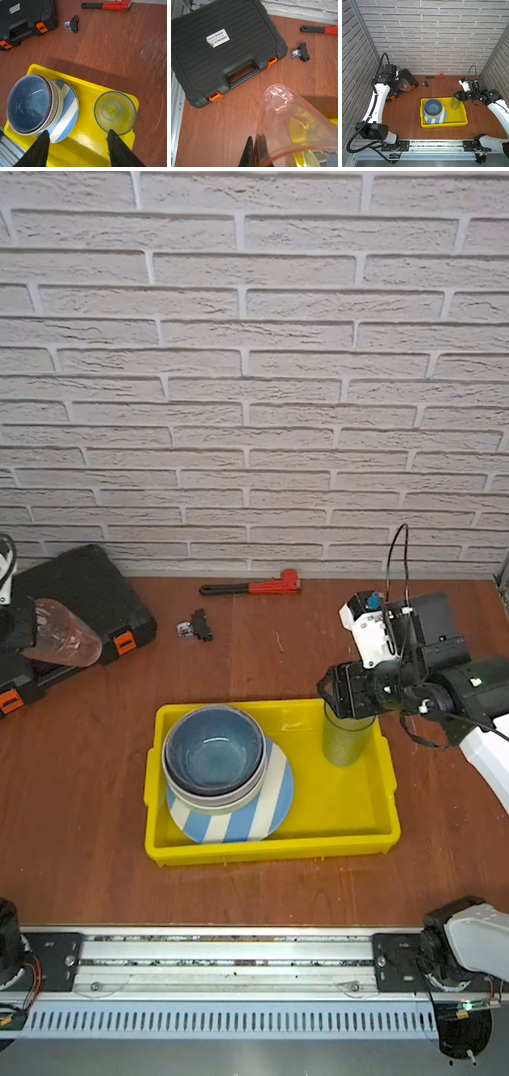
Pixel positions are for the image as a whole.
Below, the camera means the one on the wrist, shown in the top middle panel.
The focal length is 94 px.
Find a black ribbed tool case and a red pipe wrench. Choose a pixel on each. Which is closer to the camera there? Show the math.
Black ribbed tool case: pixel (218, 47), depth ~ 30.4 cm
Red pipe wrench: pixel (326, 29), depth ~ 41.4 cm
Depths: 30.4 < 41.4
Answer: black ribbed tool case
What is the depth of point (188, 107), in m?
0.353
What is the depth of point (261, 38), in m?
0.319
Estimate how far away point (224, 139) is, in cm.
35.2
